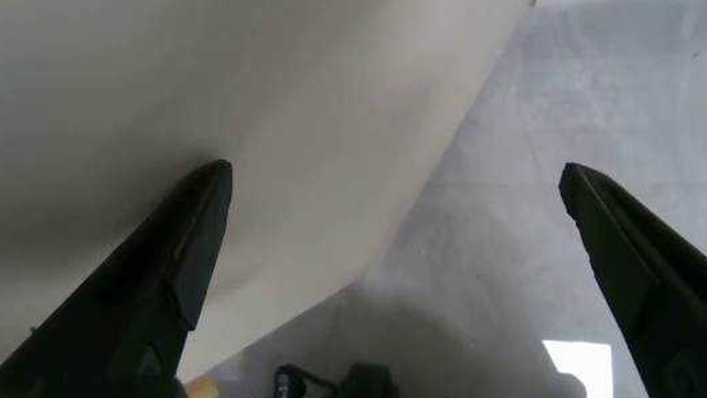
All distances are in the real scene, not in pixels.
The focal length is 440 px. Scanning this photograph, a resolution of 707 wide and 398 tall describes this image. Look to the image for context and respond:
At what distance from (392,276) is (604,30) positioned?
482 millimetres

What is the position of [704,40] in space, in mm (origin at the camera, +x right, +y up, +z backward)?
(484, 218, -576)

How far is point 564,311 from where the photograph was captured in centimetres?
60.9

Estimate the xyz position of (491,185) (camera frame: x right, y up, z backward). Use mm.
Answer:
(206, 20, -647)

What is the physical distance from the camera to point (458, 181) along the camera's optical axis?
66.3cm

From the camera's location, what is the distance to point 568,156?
2.036 feet

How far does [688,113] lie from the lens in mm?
576

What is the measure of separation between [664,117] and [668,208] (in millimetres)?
126

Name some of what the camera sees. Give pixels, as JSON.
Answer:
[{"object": "door panel", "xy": [209, 78]}]

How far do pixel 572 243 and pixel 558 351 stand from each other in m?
0.153

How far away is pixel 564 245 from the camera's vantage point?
2.013 ft

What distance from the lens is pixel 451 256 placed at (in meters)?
0.659

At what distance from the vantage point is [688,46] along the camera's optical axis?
58.1cm

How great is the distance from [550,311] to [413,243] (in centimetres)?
21.6

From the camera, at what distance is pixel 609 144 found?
60.3 cm
